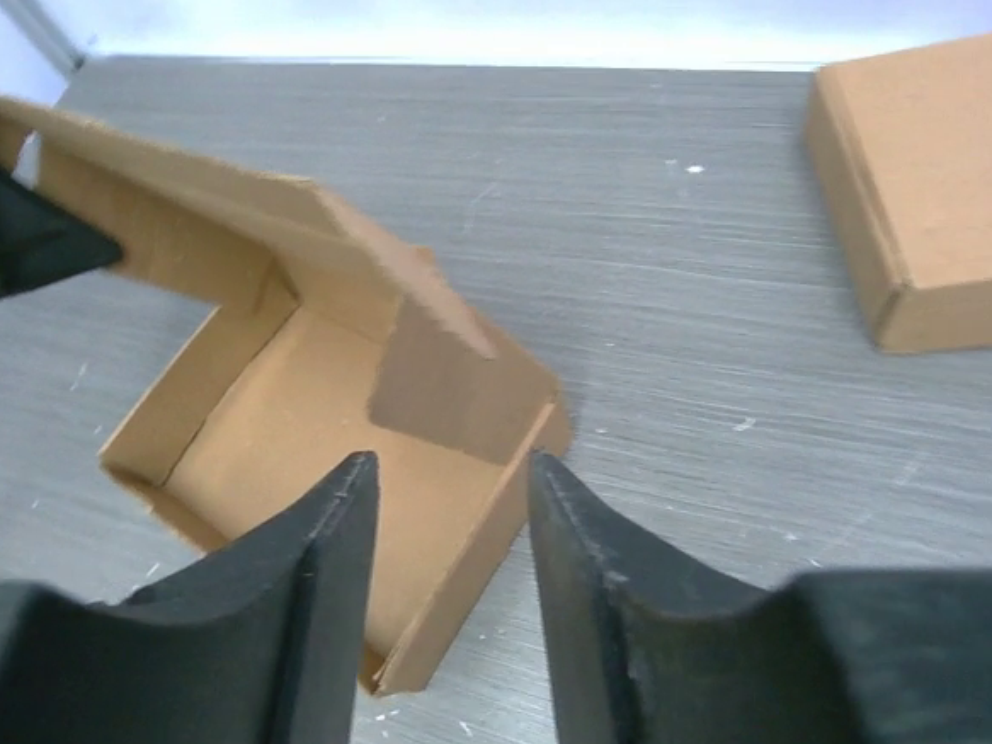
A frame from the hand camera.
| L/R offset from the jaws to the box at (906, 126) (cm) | right 28.0 |
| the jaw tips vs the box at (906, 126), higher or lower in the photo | lower |
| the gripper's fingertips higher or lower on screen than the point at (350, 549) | higher |
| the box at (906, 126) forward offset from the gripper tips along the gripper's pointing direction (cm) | 30.3 |
